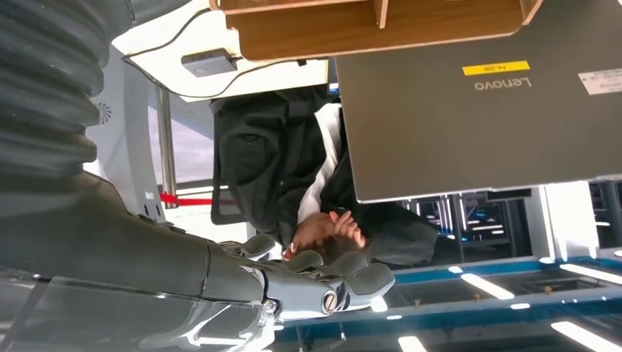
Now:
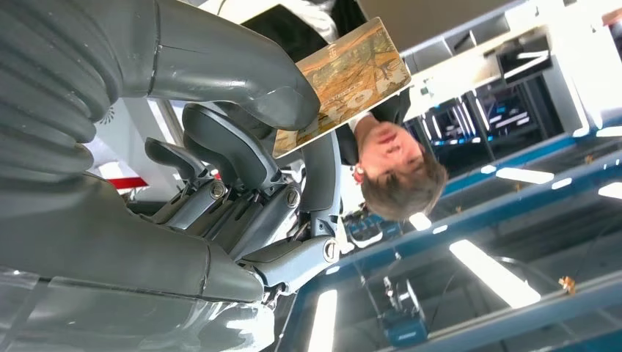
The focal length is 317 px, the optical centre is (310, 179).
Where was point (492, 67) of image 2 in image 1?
hidden
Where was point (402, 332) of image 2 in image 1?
out of view
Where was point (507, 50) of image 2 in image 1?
hidden
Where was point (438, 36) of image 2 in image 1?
[407, 196]
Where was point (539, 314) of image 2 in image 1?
out of view
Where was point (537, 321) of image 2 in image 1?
out of view
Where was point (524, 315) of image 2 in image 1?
out of view
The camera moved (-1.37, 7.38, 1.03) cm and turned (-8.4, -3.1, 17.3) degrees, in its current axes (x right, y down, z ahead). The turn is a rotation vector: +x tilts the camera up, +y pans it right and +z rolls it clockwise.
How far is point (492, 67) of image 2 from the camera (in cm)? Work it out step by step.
Match in image 1: hidden, so can't triangulate
Depth by eye ≈ 274.5 cm
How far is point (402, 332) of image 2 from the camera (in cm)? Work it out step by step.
Match in image 1: out of view, so can't triangulate
Depth by eye ≈ 206.5 cm
